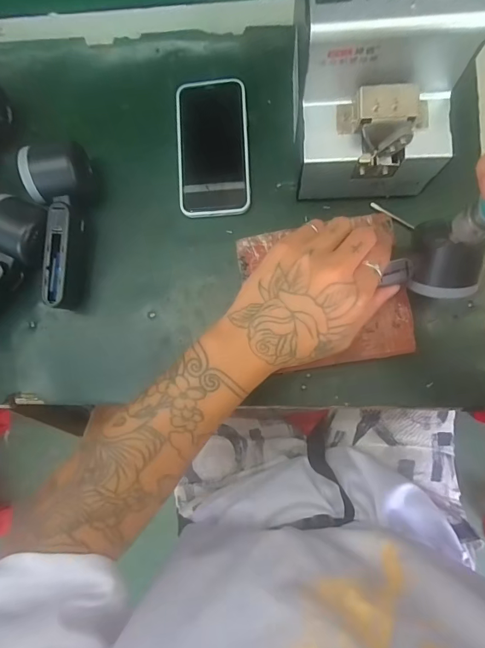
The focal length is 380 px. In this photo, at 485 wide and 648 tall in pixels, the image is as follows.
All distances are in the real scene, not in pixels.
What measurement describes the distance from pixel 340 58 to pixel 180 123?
192 millimetres

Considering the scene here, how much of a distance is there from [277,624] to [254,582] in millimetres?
34

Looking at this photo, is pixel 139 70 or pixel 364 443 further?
pixel 364 443

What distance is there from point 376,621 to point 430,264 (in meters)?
0.264

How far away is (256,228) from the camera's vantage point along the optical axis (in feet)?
1.314

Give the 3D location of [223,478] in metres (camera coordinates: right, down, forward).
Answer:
(-0.026, 0.210, 0.519)

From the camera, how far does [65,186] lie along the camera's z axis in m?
0.372

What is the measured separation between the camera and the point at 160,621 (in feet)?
0.809

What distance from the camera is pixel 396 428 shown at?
1.703 feet

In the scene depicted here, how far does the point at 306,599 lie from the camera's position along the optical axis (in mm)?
262

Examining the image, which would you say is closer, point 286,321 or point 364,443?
point 286,321

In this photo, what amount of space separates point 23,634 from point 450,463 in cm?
51.5

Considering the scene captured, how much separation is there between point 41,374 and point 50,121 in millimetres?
284

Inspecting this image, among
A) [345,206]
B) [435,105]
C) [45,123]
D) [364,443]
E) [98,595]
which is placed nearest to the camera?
[98,595]

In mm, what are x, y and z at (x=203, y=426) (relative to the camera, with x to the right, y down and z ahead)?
(-29, 77, 287)

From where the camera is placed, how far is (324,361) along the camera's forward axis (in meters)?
0.344

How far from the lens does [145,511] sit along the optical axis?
11.43 inches

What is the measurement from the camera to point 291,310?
10.71 inches

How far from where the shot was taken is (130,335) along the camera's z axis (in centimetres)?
42.0

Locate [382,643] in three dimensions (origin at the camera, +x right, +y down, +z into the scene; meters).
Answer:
(0.087, 0.199, 0.237)

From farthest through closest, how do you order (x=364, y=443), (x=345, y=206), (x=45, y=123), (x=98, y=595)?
(x=364, y=443) → (x=45, y=123) → (x=345, y=206) → (x=98, y=595)

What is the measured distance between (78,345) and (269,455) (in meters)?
0.308

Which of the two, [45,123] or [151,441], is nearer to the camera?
[151,441]
